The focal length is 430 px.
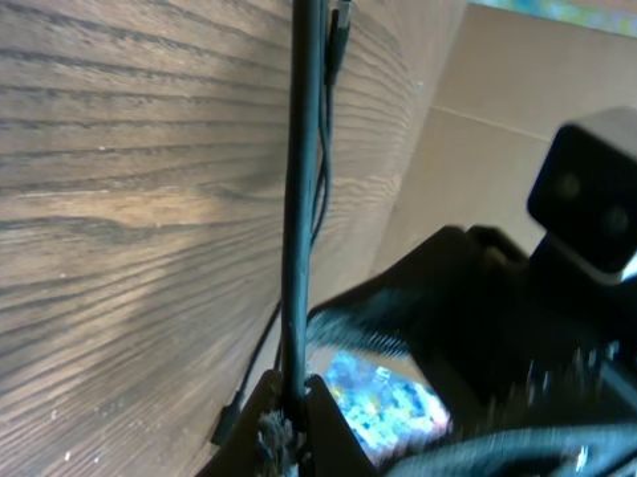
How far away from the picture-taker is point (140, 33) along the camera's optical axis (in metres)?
0.094

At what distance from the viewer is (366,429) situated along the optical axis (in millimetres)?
1120

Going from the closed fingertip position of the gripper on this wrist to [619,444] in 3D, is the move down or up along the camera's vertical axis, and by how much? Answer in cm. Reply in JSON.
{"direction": "down", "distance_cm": 2.9}

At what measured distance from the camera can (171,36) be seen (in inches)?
4.08

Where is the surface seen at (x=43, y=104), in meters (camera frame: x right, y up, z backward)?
(-0.051, 0.025, -0.077)

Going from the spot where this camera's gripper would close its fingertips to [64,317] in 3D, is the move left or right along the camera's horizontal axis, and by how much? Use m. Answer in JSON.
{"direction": "left", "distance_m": 0.057}

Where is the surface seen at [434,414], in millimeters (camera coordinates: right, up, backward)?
(284, -432, -1070)

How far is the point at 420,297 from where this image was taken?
0.171 metres

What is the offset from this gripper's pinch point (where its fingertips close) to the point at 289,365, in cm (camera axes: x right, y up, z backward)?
(0.0, 0.9, 1.0)

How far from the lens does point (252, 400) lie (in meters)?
0.075

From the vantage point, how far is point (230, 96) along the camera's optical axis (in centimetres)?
14.0

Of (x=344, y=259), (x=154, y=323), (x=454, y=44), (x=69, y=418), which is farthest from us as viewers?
(x=454, y=44)

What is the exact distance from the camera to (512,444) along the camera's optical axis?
5.02 inches

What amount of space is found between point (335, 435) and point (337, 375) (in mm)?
1103

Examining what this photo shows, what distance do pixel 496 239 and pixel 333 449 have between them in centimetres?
15.8

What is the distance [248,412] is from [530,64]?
39.02 inches

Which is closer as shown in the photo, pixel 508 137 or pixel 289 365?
pixel 289 365

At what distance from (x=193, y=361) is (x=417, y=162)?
84.3 centimetres

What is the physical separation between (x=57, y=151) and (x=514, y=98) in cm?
96.4

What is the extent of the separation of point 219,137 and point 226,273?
72mm

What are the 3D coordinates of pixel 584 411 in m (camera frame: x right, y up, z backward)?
(0.078, -0.051, -0.130)

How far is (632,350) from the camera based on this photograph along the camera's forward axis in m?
0.156

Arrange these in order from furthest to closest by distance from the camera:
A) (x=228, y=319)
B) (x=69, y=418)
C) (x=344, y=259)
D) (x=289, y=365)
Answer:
(x=344, y=259) > (x=228, y=319) > (x=69, y=418) > (x=289, y=365)

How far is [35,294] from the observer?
92 mm

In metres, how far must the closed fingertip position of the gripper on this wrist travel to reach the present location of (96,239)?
0.061

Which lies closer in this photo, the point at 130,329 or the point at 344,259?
the point at 130,329
